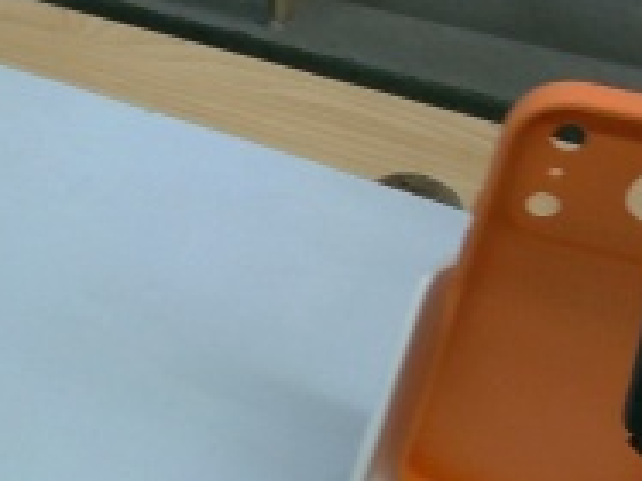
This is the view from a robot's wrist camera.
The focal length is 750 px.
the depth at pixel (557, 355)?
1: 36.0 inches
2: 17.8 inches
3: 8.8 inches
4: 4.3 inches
3
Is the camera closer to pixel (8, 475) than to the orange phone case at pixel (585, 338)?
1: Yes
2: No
2
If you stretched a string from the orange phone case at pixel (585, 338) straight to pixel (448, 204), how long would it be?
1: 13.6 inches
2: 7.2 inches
2
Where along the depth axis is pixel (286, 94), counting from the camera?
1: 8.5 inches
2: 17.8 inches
2
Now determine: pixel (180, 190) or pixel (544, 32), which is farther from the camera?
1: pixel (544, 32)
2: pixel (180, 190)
1
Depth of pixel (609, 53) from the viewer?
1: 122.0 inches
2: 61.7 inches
2
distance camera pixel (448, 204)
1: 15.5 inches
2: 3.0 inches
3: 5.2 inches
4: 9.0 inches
1
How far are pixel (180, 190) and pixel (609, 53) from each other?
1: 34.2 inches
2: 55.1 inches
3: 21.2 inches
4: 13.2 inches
2
